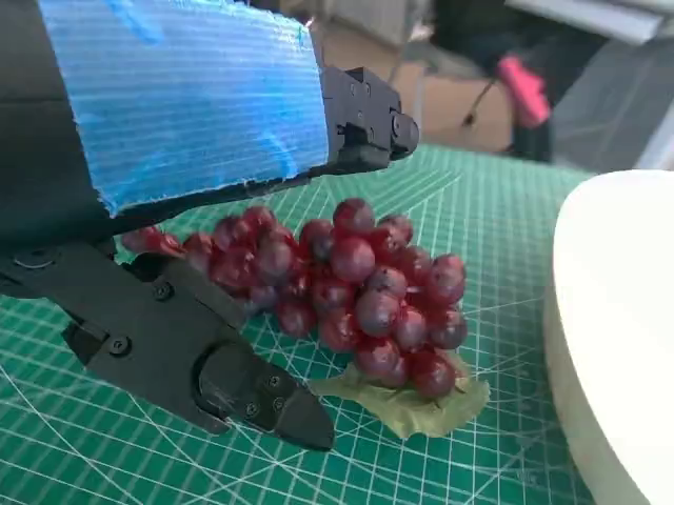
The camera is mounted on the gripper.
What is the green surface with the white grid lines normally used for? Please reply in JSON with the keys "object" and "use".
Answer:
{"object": "cutting mat", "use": "protecting a table and guiding straight cuts when cutting materials"}
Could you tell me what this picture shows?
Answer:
A black robotic gripper with blue tape on it hovers over a bunch of red grapes on a green gridded mat, with a white rounded object at the right edge.
Say the depth of the green leaf at x=405, y=404.
Answer:
17.5 centimeters from the camera.
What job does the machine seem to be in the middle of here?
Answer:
It seems to be reaching to pick up the bunch of grapes.
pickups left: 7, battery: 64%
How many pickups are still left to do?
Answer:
There are 7 pickups left.
Would you say the spot at pixel x=534, y=366 lies more than 11 centimeters from where the camera is?
Answer:
yes
